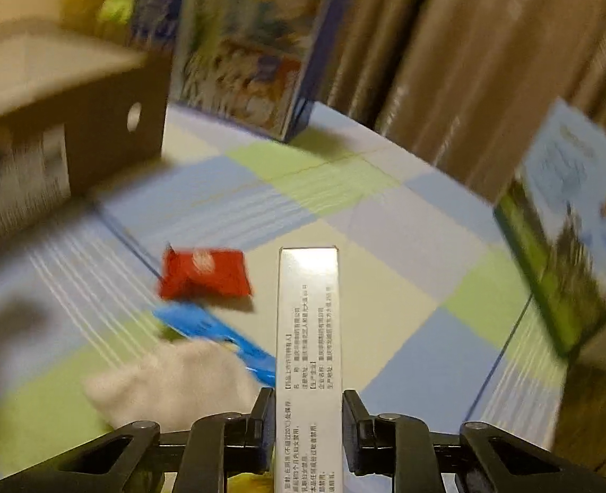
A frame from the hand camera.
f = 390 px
Query: Less than 0.2 metres between the lens and point 323,39? True or false?
Result: False.
Query: Order point 91,380 and point 424,18 by distance to the camera: which is closest?
Result: Point 91,380.
Query: Give a pixel on the long white pack, and its distance along the optical axis in m.
Result: 308,340, 0.136 metres
